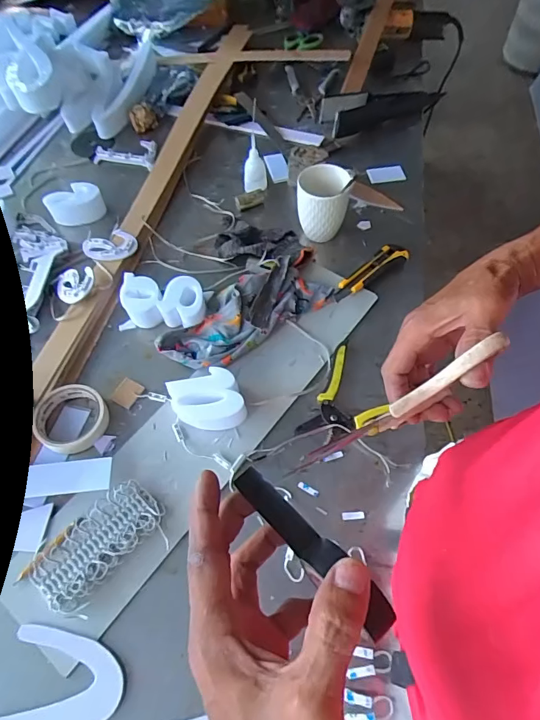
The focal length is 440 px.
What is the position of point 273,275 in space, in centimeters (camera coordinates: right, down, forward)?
(0.6, -12.9, 66.4)

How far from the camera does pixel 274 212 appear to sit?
32.15 inches

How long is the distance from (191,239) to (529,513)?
656 millimetres

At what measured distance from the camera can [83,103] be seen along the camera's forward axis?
97.4 centimetres

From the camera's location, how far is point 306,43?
109.3 cm

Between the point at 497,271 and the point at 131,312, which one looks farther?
the point at 131,312

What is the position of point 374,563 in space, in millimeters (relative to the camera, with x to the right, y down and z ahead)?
(116, 226, 487)

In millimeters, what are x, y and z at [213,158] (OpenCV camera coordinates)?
(-113, -403, 876)

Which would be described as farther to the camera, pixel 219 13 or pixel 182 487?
pixel 219 13

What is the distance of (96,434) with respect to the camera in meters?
0.572

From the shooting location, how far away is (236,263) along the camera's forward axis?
2.366 ft

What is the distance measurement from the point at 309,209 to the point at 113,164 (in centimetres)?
45.2

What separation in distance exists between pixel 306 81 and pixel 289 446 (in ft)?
2.991

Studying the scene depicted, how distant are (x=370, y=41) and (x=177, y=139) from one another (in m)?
0.561

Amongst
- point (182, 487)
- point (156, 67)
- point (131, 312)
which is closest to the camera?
point (182, 487)

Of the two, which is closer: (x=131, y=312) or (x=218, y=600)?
(x=218, y=600)

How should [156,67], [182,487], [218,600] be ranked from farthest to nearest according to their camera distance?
[156,67], [182,487], [218,600]

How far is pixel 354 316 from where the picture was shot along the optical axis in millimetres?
656

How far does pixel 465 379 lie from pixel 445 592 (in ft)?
0.446

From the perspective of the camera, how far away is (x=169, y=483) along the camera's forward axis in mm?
533

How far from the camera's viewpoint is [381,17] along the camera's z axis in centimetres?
106.5

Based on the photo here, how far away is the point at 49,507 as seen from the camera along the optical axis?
0.531 metres

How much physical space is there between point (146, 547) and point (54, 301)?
413 mm
